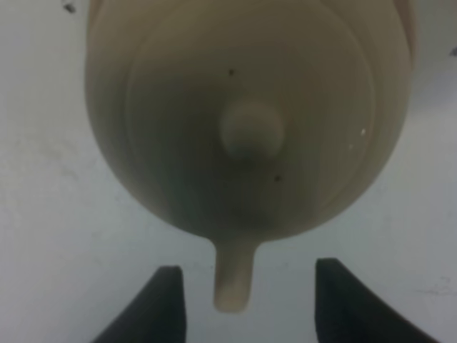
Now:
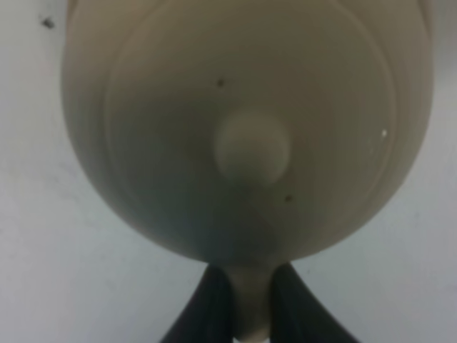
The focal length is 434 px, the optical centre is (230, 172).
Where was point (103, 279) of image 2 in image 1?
[91, 251]
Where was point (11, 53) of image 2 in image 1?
[31, 26]
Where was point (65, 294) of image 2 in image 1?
[52, 262]
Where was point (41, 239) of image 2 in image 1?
[35, 207]
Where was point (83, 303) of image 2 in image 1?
[68, 272]
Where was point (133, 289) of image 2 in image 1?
[119, 262]
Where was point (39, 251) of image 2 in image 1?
[32, 218]
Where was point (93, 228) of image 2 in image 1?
[88, 200]
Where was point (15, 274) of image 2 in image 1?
[5, 239]
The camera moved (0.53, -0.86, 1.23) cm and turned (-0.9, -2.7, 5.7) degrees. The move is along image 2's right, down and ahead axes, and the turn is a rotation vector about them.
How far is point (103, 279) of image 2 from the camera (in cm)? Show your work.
In image 1: (91, 251)
Lens distortion: small
With the camera's turn undone = (91, 251) rotated by (0.9, 2.7, -5.7) degrees = (122, 255)
Parallax in y = 255 - 279 = -24 px
Pixels from centre = 255 - 172 = 83 px
Depth = (focal length * move down - pixels from centre * move ahead) / parallax = (434 * (-0.86) - 83 * 1.23) / (-24) = (-373.24 - 102.09) / (-24) = -475.33 / (-24) = 19.8 cm
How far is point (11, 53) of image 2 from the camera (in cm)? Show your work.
In image 1: (31, 26)
Lens distortion: small
With the camera's turn undone = (31, 26) rotated by (0.9, 2.7, -5.7) degrees = (41, 41)
Parallax in x = 41 - 11 = 30 px
Pixels from centre = 41 - 230 = -189 px
Depth = (focal length * move right - pixels from centre * move ahead) / parallax = (434 * 0.53 - (-189) * 1.23) / 30 = (230.02 - (-232.47)) / 30 = 462.49 / 30 = 15.4 cm
